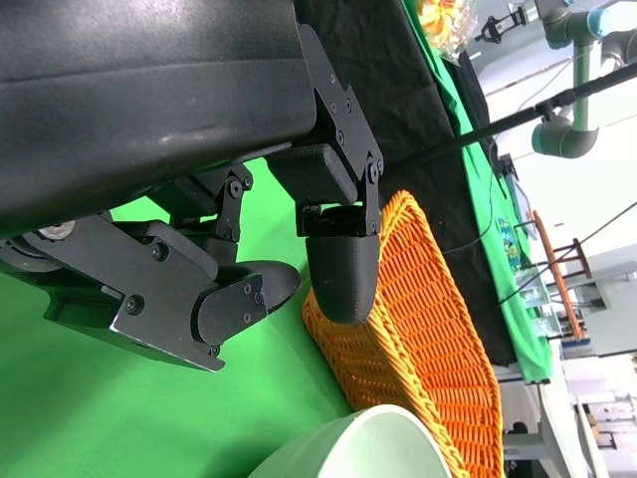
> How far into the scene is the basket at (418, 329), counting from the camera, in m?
0.455 m
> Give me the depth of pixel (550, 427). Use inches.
44.0 in
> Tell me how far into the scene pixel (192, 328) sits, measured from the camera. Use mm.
92 mm
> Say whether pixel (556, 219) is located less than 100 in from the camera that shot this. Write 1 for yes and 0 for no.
1
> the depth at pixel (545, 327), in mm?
1015 mm
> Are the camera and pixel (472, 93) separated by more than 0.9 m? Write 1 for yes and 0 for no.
1
